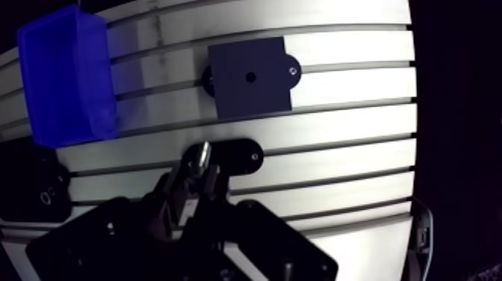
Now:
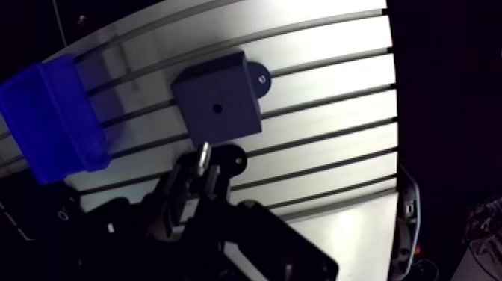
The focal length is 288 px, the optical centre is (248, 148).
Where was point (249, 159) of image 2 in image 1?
[265, 157]
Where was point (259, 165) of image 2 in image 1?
[274, 167]
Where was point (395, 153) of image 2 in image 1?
[412, 173]
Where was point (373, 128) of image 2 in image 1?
[391, 141]
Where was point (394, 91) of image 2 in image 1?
[414, 105]
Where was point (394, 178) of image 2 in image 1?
[409, 202]
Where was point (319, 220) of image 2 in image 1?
[327, 240]
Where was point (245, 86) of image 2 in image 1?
[281, 59]
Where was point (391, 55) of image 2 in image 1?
[414, 69]
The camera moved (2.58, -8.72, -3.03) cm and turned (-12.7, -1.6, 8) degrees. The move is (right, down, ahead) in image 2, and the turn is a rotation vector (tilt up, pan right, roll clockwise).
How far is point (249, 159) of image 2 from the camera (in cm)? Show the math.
Match in image 1: (265, 157)
Lens distortion: small
Corrected for the turn = (265, 157) rotated by (12.7, 1.6, -8) degrees = (270, 90)
Parallax in y = 90 - 159 = -69 px
Pixels from centre = 90 - 148 = -58 px
Depth = (focal length * move down - pixels from centre * move ahead) / parallax = (288 * (-8.72) - (-58) * (-3.03)) / (-69) = (-2511.36 - 175.74) / (-69) = -2687.1 / (-69) = 38.9 cm
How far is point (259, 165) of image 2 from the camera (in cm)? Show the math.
Match in image 1: (274, 167)
Lens distortion: small
Corrected for the turn = (274, 167) rotated by (12.7, 1.6, -8) degrees = (280, 98)
Parallax in y = 98 - 165 = -67 px
Pixels from centre = 98 - 148 = -50 px
Depth = (focal length * move down - pixels from centre * move ahead) / parallax = (288 * (-8.72) - (-50) * (-3.03)) / (-67) = (-2511.36 - 151.5) / (-67) = -2662.86 / (-67) = 39.7 cm
